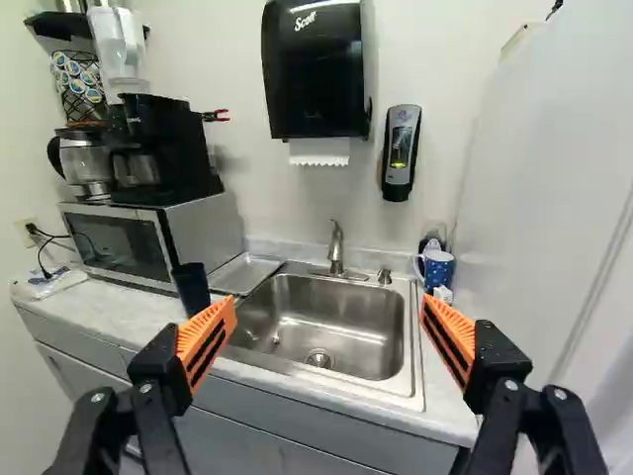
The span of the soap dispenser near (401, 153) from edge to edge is 10.3 centimetres.
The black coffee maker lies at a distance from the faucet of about 69.9 centimetres.
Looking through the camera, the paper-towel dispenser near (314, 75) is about 61.2 centimetres away.
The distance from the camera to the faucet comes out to 90.3 centimetres.
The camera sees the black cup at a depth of 64.8 centimetres.
